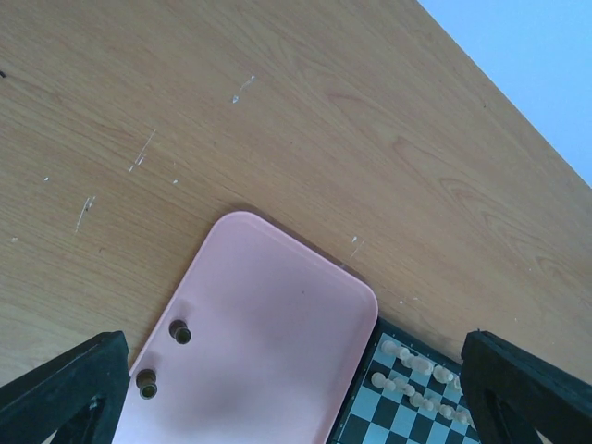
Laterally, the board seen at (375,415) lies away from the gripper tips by 93 millimeters right.
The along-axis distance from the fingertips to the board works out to 210 millimeters.
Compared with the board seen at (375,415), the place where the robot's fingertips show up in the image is higher.
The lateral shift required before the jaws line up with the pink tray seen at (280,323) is 15 millimeters left.
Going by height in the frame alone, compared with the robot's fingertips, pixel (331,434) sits lower.
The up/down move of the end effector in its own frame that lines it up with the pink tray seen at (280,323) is 183 millimeters down.
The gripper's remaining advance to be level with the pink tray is 230 millimeters.
